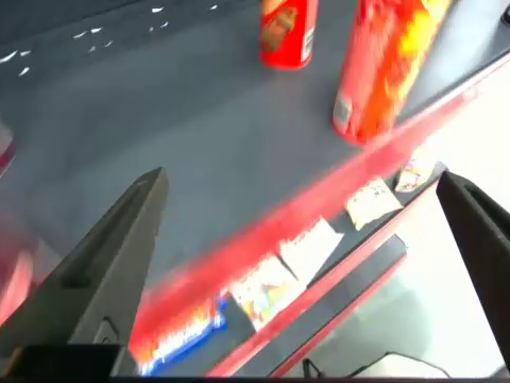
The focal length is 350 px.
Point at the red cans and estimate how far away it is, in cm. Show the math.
Location: (391, 64)
Opposite edges: (349, 48), (415, 78)
Size in the image = √((415 − 349)² + (78 − 48)²) = 72 px
Physical size ≈ 6.4 cm
Distance = focal length × physical size ÷ size in the image = 350 × 6.4 ÷ 72 = 31.1 cm
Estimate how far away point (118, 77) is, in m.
0.396
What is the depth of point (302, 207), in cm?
31.6
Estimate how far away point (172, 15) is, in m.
0.438
